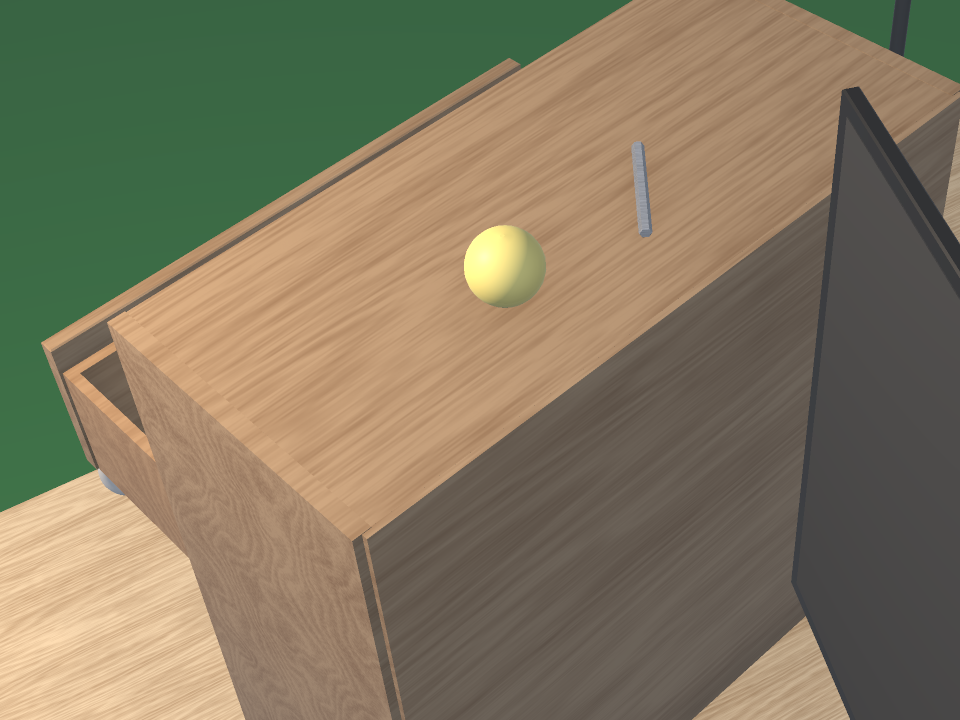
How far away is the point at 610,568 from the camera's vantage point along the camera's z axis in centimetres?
86.5

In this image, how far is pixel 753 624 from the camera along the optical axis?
1.054 m

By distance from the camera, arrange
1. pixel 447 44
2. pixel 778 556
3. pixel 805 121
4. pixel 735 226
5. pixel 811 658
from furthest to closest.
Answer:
1. pixel 447 44
2. pixel 811 658
3. pixel 778 556
4. pixel 805 121
5. pixel 735 226

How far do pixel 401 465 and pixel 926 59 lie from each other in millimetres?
2559

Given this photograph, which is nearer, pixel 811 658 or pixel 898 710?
pixel 898 710

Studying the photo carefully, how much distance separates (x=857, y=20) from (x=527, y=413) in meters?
2.608

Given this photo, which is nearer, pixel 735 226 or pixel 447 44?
pixel 735 226

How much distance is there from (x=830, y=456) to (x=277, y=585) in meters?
0.293

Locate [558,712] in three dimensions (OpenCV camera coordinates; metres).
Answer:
(0.045, 0.202, 0.913)

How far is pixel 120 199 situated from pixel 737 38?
217.5cm

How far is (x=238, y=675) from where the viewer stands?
3.297ft

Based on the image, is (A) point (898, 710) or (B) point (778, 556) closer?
(A) point (898, 710)

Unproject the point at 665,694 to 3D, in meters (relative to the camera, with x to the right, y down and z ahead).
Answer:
(0.118, 0.212, 1.011)

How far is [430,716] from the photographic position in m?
0.809

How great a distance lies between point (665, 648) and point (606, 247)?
0.292 m

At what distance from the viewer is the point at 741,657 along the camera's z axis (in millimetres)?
1070

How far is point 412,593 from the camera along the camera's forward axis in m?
0.736

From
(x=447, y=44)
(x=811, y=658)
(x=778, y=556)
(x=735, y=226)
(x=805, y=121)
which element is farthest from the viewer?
(x=447, y=44)

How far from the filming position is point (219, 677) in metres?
1.118

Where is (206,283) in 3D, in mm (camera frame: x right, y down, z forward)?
(-139, -39, 809)

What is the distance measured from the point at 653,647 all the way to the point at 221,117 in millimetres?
2300

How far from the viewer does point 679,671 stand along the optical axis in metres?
1.007

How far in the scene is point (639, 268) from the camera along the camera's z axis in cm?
79.2
